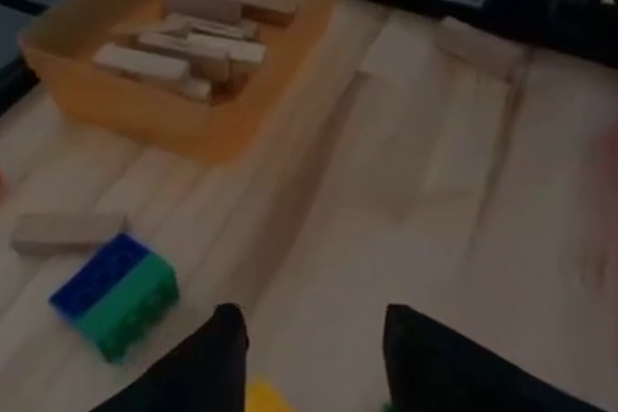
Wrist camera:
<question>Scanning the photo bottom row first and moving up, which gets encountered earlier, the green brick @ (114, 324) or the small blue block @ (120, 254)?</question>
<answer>the green brick</answer>
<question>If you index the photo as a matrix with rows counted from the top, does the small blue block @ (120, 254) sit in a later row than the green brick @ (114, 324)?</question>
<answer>no</answer>
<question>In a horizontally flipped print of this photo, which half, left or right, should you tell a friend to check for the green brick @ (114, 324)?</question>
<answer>right</answer>
